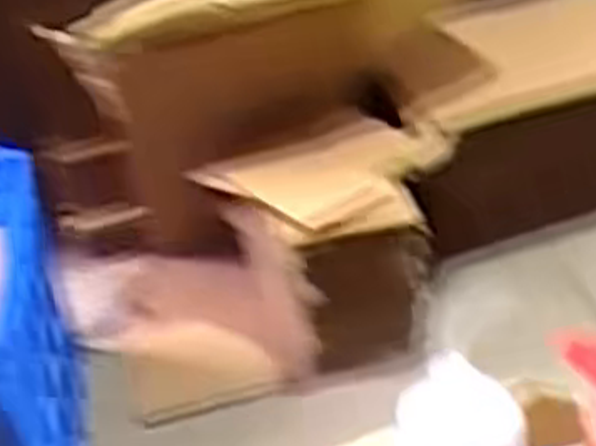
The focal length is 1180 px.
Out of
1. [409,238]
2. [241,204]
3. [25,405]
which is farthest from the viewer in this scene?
[241,204]

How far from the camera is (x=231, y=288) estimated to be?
2.058m

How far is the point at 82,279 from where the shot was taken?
7.039 feet

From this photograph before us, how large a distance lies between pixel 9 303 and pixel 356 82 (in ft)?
2.049

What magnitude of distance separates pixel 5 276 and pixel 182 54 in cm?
42.5

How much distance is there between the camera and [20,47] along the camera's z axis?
2.178m

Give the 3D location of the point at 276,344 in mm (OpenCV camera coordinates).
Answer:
(-35, 201, 1964)

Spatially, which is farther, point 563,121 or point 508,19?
point 508,19

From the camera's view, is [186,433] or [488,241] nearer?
[186,433]

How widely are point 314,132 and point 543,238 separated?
45.4 centimetres

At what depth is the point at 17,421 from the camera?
1512 mm

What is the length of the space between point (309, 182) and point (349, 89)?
19.7 cm

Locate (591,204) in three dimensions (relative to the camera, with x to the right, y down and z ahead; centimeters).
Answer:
(51.8, -3.4, 205.6)

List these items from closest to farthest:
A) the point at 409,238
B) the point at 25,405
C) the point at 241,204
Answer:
the point at 25,405, the point at 409,238, the point at 241,204

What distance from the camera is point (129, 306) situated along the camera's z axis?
2.125m

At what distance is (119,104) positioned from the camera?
197.6 centimetres

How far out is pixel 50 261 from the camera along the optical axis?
2053mm

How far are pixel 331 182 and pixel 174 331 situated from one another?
41.9cm

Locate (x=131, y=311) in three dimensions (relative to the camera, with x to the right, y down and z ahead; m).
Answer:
(-0.290, 0.156, 2.124)

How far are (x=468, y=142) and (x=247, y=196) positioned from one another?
364mm

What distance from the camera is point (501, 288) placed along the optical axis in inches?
83.65

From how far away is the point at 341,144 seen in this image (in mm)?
1960
